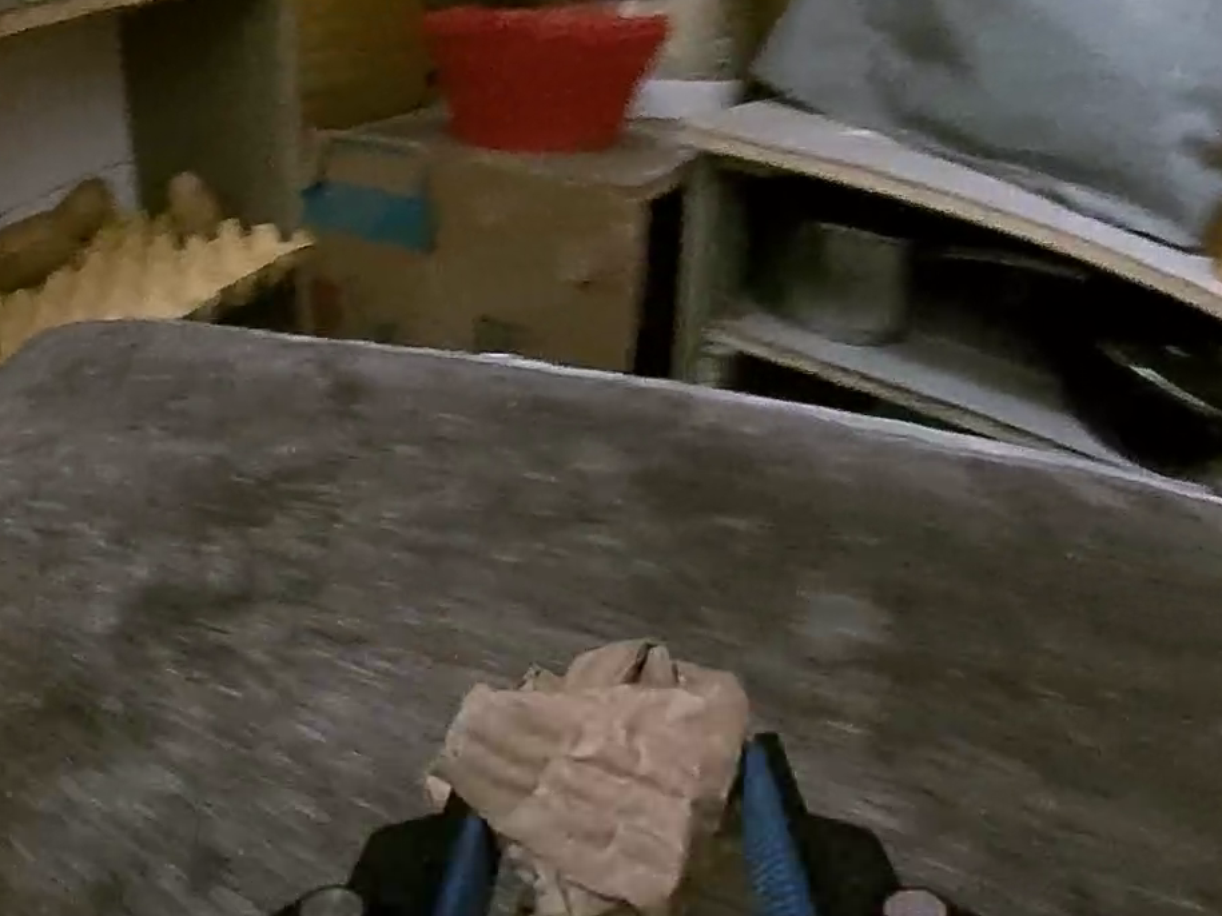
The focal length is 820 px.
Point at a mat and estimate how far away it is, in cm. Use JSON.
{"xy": [217, 601], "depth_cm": 25.8}
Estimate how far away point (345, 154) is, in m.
0.66
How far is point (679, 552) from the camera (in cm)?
29.1
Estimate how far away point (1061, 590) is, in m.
0.29
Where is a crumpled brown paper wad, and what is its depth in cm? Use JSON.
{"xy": [604, 788], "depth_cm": 10.8}
